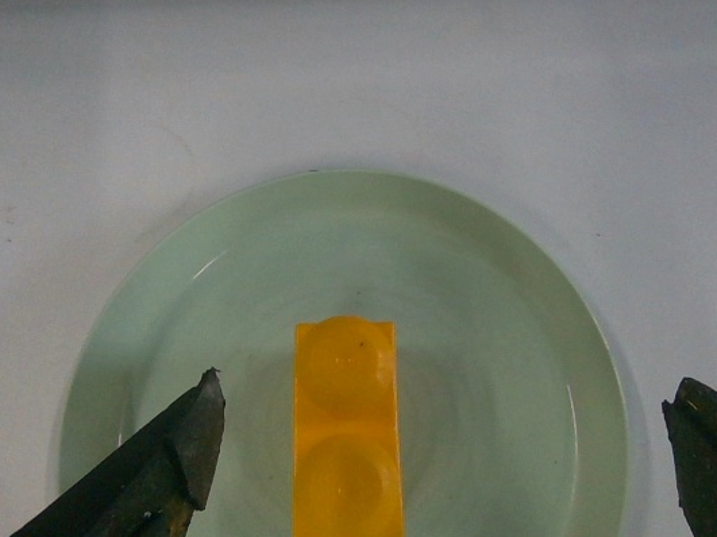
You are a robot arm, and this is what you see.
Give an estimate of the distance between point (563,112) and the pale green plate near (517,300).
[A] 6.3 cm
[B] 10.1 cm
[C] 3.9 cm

B

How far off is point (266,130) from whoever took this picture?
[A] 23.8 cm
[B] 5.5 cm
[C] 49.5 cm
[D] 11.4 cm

A

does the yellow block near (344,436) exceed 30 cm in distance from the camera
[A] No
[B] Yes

A

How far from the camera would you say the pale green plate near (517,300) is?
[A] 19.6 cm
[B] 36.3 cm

A

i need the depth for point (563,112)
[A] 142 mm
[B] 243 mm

B

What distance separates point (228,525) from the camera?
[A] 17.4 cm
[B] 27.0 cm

A

